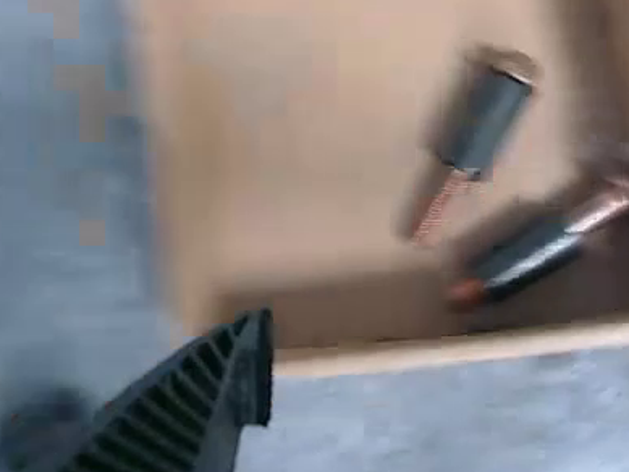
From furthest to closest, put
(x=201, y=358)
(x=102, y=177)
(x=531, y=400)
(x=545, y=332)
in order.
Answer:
(x=102, y=177)
(x=531, y=400)
(x=545, y=332)
(x=201, y=358)

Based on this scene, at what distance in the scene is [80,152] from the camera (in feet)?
0.913

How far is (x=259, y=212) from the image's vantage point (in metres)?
0.267

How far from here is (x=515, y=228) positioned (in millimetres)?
254

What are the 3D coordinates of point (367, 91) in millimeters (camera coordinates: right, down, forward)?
(20, -53, 265)

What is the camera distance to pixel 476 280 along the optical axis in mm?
244

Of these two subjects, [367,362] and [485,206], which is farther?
[485,206]

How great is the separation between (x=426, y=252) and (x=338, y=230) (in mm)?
32

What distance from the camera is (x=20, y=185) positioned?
280mm

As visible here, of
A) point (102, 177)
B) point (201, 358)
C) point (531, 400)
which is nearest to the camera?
point (201, 358)

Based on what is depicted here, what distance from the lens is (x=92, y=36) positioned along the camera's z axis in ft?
0.920

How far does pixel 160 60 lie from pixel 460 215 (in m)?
0.116

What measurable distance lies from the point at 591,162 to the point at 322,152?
94 millimetres

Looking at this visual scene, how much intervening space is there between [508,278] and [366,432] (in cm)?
7.3

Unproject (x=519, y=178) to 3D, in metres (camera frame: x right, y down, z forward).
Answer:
(0.073, -0.020, 0.255)

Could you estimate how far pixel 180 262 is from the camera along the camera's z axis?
9.18 inches

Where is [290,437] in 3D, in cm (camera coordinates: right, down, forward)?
(-0.8, 7.0, 26.1)

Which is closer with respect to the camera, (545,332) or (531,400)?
(545,332)

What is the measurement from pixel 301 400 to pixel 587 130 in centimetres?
13.8

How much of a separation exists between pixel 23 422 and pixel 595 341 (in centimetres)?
19.5

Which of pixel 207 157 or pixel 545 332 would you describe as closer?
pixel 545 332

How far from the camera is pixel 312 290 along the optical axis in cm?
26.1

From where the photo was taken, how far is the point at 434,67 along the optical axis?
26.2cm
